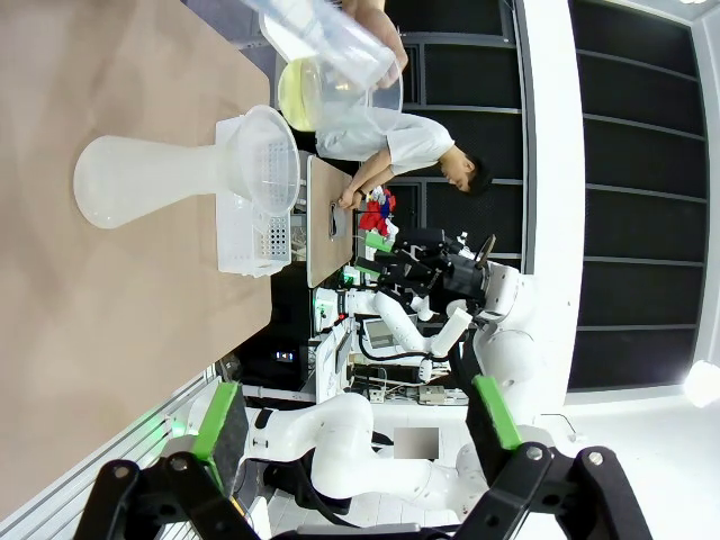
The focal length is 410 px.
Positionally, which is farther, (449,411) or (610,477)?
(449,411)

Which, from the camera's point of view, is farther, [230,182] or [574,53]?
[574,53]

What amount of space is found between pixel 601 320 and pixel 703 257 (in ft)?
5.96

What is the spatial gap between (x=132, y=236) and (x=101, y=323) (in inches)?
4.58

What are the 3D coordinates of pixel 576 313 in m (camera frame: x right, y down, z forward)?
(2.479, 0.398, 4.155)

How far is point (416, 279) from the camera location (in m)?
0.58

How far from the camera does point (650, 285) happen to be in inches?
165.52

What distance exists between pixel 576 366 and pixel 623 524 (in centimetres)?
532.6

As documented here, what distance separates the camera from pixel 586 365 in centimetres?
452.9

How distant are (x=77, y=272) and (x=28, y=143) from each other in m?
0.15

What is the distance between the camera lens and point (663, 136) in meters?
3.83

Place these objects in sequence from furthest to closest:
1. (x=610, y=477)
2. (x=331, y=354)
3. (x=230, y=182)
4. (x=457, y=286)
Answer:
(x=331, y=354) → (x=457, y=286) → (x=230, y=182) → (x=610, y=477)

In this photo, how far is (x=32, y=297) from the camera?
292mm

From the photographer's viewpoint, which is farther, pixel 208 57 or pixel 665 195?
pixel 665 195

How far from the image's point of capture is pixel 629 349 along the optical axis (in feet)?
14.46

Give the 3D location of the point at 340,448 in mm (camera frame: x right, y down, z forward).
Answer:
(-35, 334, 752)

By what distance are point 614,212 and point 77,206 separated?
200.28 inches

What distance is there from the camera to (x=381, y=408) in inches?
177.59

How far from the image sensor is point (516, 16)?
4046 mm

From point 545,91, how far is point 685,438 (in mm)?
4417

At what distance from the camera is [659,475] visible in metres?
2.98

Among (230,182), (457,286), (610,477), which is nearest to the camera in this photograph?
(610,477)

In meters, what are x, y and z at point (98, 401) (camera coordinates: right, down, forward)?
(-0.293, 0.138, 0.379)
